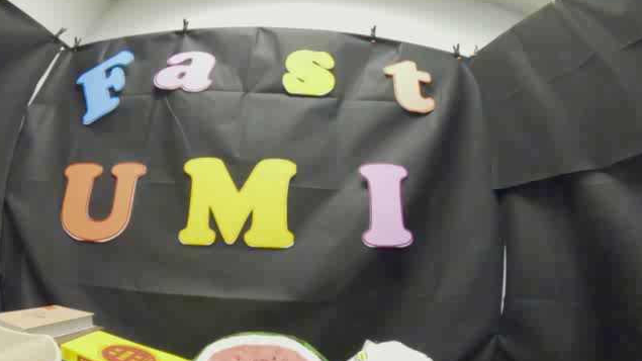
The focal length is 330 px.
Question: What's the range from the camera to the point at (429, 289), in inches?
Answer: The camera is separated from the point at (429, 289) by 37.8 in.

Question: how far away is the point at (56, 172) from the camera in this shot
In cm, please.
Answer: The camera is separated from the point at (56, 172) by 94.2 cm.

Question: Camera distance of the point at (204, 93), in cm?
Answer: The depth of the point at (204, 93) is 113.2 cm.

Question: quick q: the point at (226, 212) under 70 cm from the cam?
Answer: No.

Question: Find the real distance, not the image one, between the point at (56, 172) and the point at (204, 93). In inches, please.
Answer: A string stretched from the point at (56, 172) to the point at (204, 93) would measure 26.5 in.

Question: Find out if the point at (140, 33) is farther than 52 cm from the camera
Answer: Yes.

